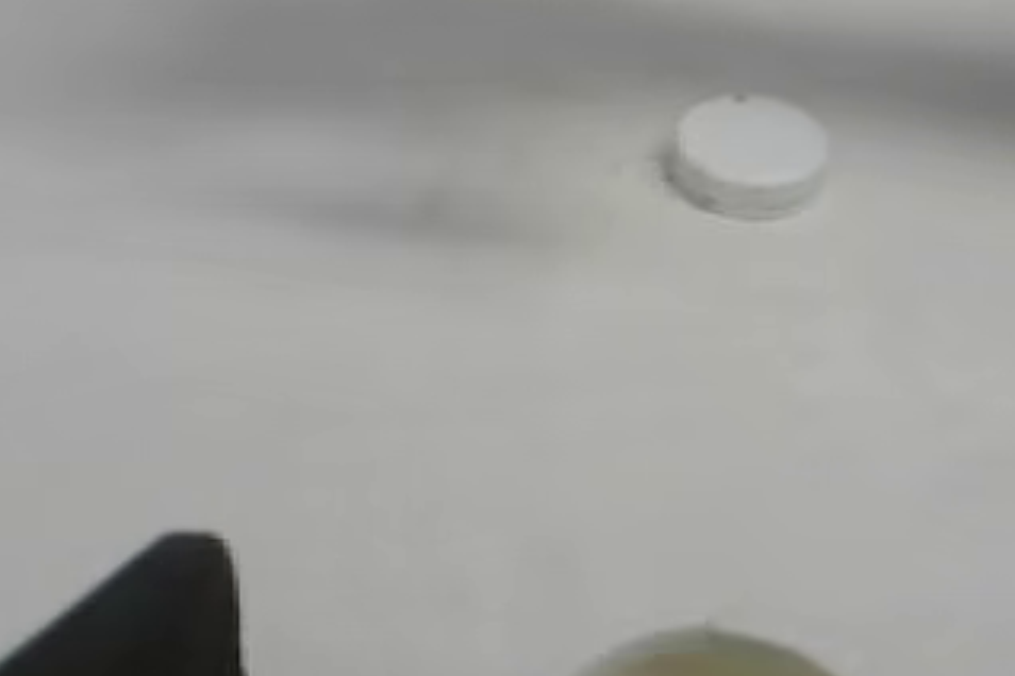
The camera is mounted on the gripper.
Tell me how far into the scene the white cap sits, measured from the camera.
(A) 278 millimeters (B) 417 millimeters
(B) 417 millimeters
Find the true width of the white cap.
(A) 85 millimeters (B) 41 millimeters
(B) 41 millimeters
